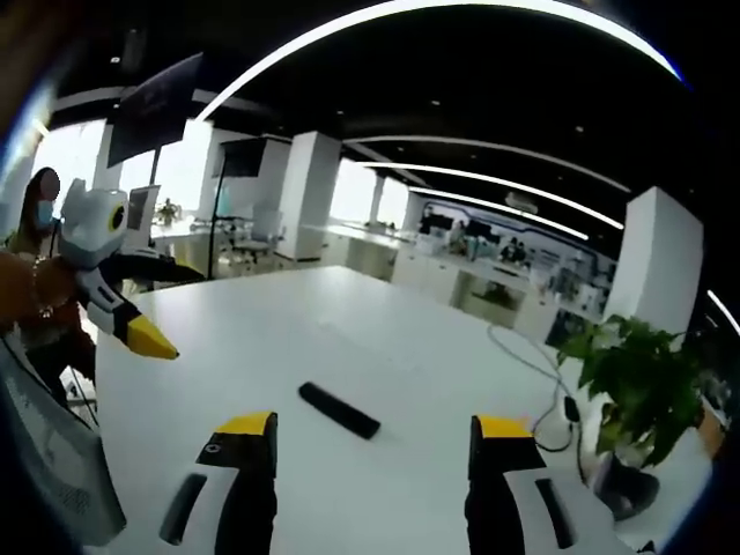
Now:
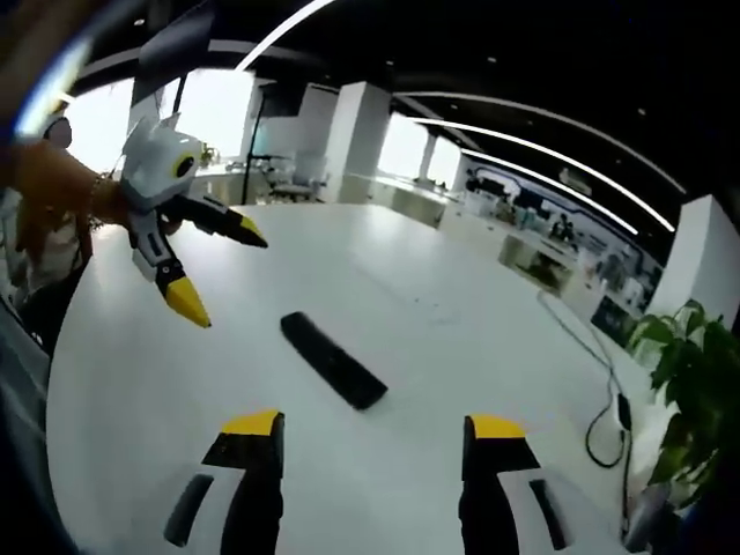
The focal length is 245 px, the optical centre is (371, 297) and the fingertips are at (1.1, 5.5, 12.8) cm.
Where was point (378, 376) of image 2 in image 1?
[369, 415]
